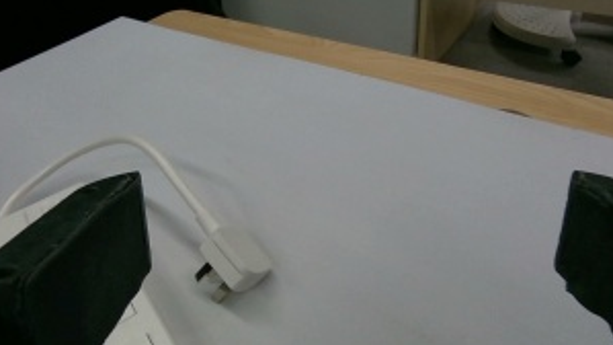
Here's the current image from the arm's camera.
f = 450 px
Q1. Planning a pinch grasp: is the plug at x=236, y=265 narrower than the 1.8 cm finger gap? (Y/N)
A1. N

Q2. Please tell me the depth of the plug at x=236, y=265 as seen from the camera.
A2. About 244 mm.

